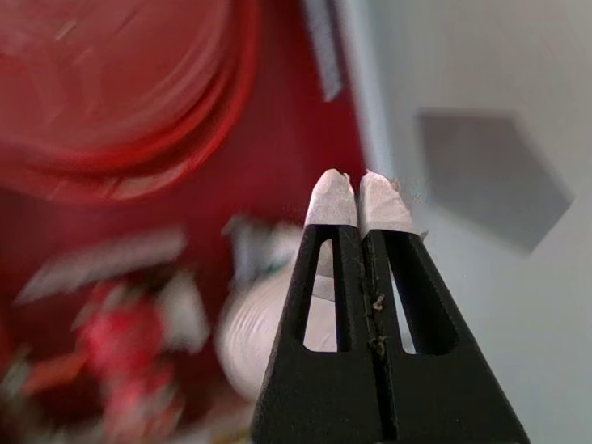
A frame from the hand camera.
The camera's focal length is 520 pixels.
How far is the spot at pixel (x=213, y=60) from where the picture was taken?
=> 598 millimetres
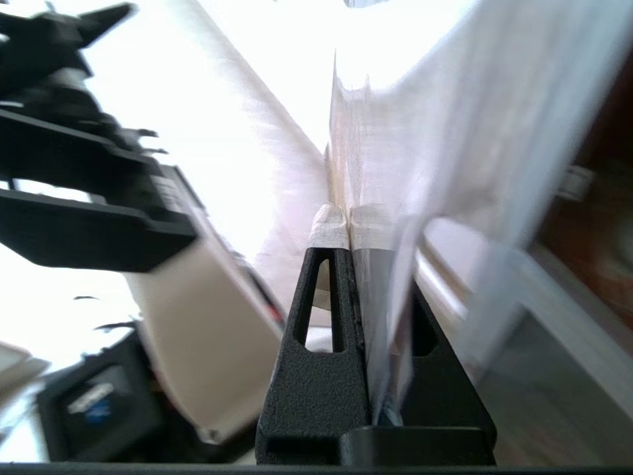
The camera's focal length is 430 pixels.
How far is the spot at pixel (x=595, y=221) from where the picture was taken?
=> 375 millimetres
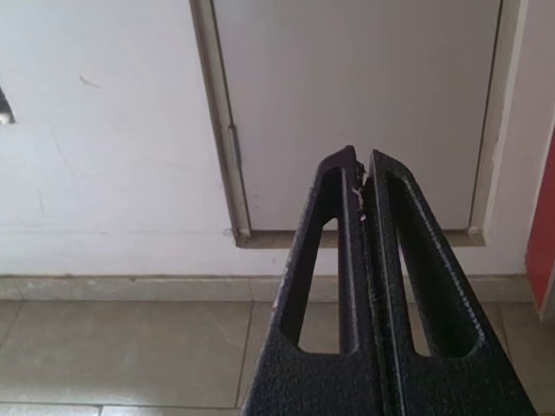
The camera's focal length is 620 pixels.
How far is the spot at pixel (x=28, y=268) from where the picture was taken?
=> 1563 millimetres
